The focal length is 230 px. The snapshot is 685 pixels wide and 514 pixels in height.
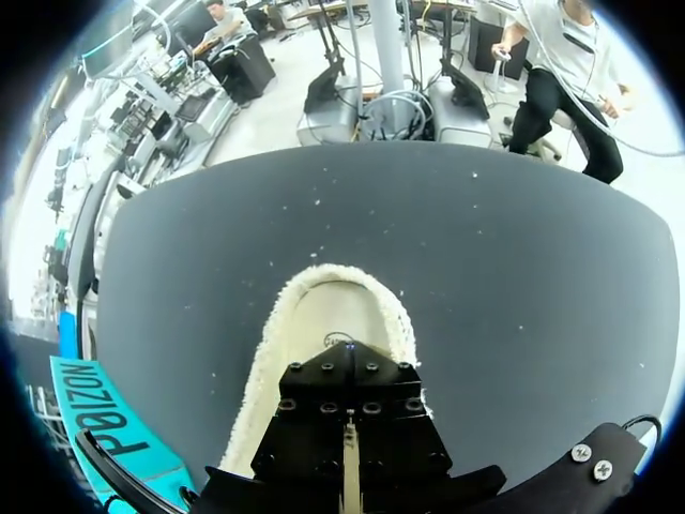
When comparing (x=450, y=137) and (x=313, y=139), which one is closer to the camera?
(x=450, y=137)

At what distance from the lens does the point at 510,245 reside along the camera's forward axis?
0.426 feet

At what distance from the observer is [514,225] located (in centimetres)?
13.2

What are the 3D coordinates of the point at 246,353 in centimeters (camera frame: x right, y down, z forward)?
(-7.9, 6.9, 15.1)

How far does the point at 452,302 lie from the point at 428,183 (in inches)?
3.43

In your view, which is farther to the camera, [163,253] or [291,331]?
[163,253]

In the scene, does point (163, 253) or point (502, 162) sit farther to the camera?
point (163, 253)

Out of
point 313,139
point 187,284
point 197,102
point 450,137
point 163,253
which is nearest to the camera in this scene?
point 187,284

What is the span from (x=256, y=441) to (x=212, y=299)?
0.455 ft

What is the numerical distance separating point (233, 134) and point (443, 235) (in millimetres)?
1841

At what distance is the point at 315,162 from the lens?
0.595ft

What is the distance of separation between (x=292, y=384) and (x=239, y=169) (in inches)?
8.53

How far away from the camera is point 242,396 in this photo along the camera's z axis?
0.143 meters

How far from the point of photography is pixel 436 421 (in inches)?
4.44

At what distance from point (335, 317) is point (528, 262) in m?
0.137

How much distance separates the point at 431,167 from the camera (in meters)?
0.157

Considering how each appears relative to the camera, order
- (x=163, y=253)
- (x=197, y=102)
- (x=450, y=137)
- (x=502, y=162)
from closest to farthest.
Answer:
(x=502, y=162), (x=163, y=253), (x=450, y=137), (x=197, y=102)

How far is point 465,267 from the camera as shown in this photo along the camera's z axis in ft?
0.440

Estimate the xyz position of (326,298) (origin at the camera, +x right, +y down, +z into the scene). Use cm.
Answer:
(-1.0, 1.6, 10.3)

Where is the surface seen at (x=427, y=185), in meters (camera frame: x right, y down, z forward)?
(0.058, -0.058, 0.154)

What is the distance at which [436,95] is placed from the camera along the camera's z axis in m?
0.714

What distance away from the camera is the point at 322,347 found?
10.7 centimetres

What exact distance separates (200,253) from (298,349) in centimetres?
15.4
